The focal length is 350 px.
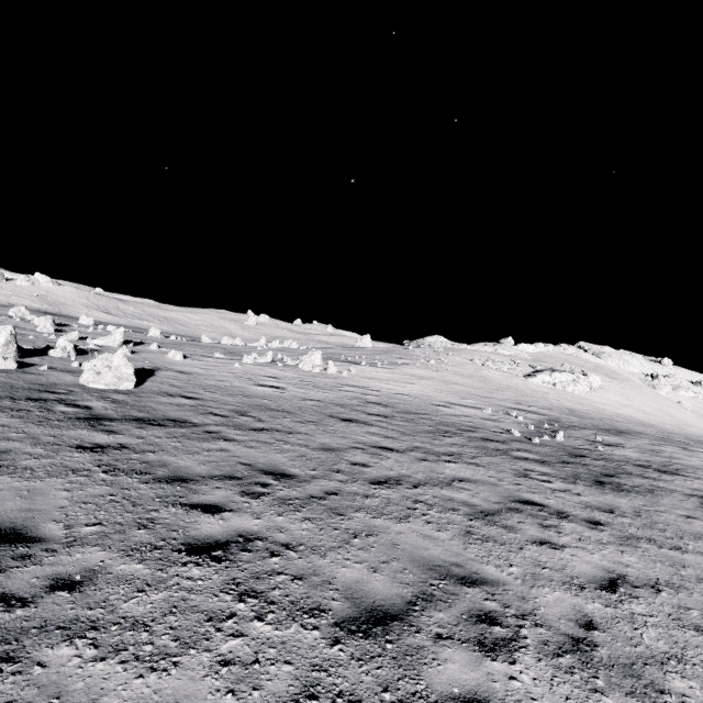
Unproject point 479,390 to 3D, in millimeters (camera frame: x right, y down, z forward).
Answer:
(11195, 3411, 30750)

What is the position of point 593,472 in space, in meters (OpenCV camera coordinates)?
(8.21, 4.11, 11.91)

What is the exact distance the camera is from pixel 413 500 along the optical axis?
710 cm

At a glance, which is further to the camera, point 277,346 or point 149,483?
point 277,346

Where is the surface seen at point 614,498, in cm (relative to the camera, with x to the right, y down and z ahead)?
(722, 402, 964)

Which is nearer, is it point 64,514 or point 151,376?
point 64,514

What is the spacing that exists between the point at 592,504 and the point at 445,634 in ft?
23.7

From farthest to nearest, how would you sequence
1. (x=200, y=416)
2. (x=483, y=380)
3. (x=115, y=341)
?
1. (x=483, y=380)
2. (x=115, y=341)
3. (x=200, y=416)

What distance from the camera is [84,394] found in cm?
1061

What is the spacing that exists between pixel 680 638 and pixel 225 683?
17.7 feet

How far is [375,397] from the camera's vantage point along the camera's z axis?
19719 mm

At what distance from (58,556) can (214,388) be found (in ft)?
38.5

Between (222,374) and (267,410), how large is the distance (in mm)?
7869

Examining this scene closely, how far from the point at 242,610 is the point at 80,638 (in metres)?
1.32

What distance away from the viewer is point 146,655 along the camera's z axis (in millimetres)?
2883

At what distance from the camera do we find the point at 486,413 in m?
20.4

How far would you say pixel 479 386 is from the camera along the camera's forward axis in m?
33.5

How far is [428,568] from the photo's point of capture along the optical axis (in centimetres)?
486

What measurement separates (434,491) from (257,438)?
15.3 ft

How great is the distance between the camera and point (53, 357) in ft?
52.6

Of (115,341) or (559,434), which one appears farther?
(115,341)

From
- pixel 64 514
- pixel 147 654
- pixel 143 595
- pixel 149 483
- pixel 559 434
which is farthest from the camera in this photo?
pixel 559 434

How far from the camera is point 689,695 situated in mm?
3514
